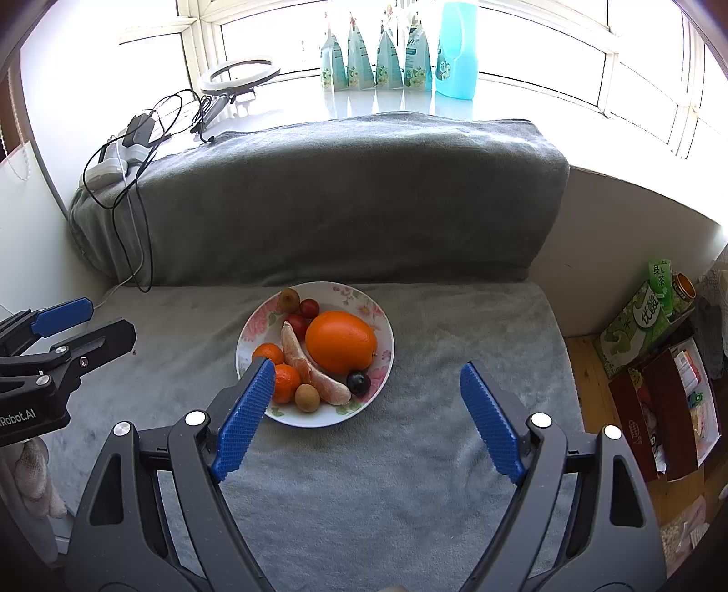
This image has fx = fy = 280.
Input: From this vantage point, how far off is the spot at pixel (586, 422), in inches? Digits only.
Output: 17.0
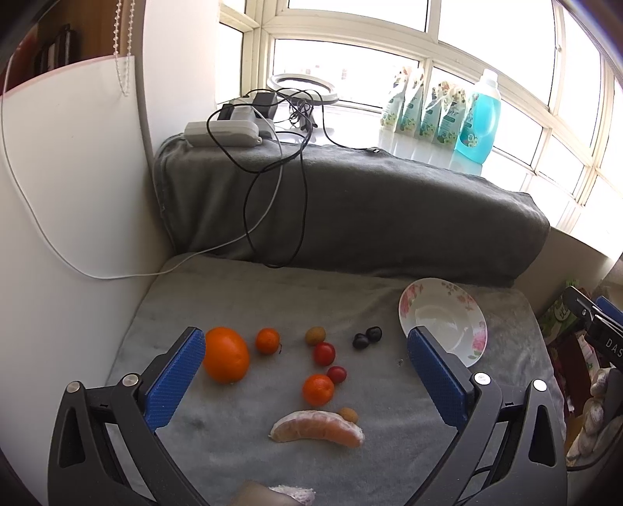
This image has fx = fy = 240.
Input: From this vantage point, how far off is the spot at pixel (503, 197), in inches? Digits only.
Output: 13.5
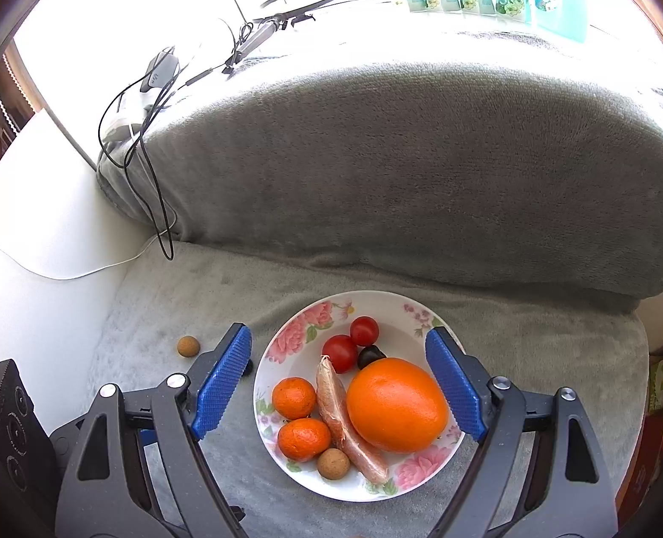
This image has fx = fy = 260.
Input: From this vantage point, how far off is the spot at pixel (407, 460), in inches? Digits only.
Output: 6.1
